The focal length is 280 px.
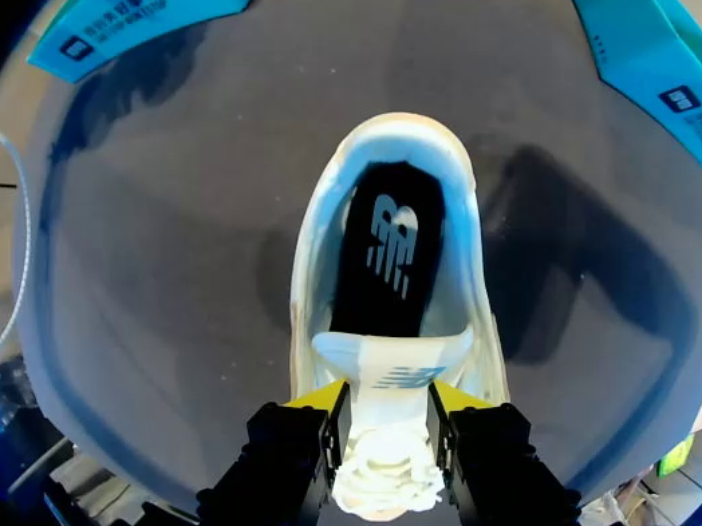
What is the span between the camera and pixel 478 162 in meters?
0.197

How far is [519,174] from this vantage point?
19.6 centimetres

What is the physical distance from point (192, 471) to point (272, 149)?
0.362m

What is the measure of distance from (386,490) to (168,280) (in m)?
0.237

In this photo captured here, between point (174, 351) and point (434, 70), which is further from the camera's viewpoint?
point (174, 351)

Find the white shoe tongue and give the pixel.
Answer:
(385, 375)

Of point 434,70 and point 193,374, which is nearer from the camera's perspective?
point 434,70

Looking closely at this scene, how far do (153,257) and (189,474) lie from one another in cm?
26.1

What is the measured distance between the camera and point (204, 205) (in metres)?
0.208

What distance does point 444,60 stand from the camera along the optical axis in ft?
0.628

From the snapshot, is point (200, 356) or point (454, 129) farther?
point (200, 356)

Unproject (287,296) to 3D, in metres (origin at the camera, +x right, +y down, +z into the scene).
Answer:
(-0.049, 0.025, 0.210)

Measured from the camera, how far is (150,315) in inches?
8.59

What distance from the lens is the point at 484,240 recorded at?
0.660 feet

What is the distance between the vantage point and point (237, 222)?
0.208 m

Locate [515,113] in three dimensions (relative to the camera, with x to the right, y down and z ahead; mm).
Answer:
(138, -136, 192)

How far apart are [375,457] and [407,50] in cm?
30.2

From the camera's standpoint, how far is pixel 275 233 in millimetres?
208

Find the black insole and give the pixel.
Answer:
(393, 258)
